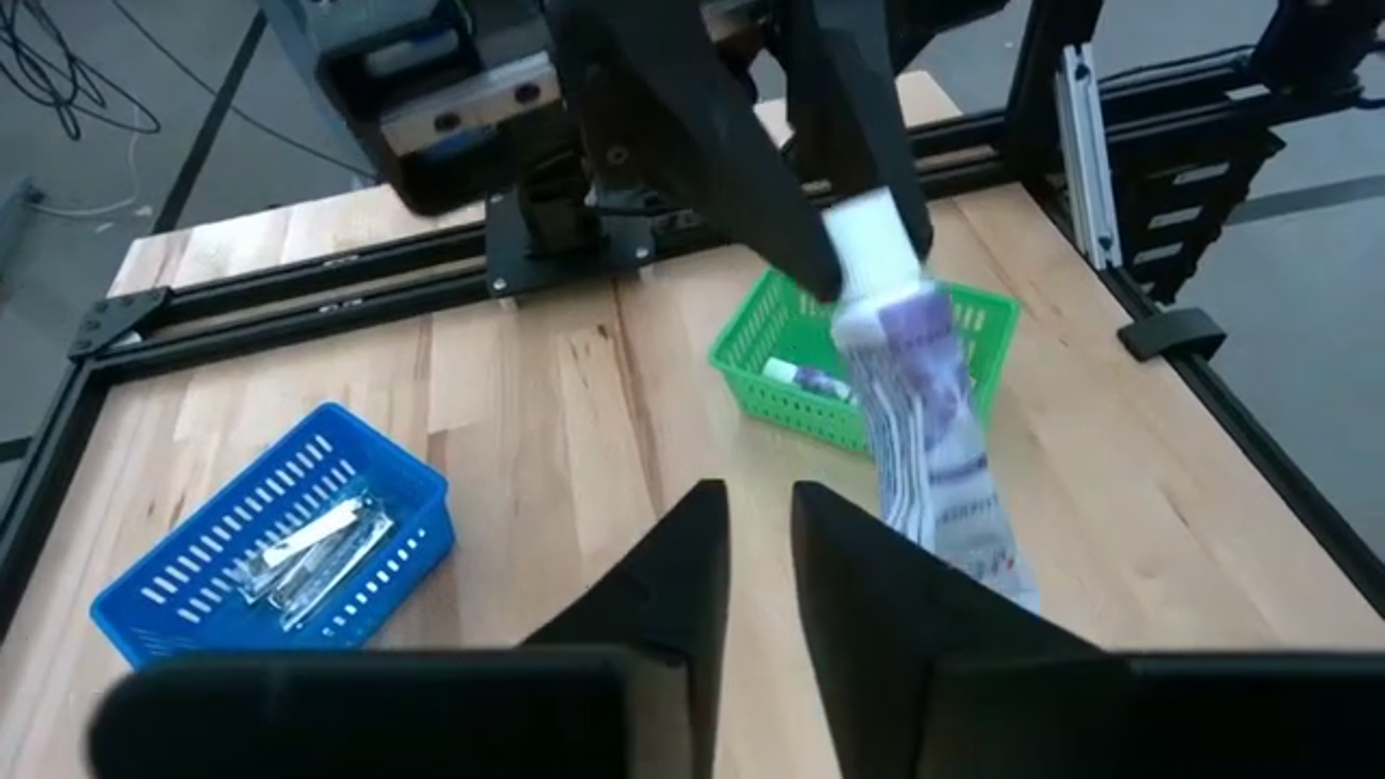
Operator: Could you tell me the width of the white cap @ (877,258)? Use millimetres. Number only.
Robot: 13
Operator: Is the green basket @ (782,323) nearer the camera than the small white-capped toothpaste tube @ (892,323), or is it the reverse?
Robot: small white-capped toothpaste tube
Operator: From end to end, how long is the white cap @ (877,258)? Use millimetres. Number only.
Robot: 19
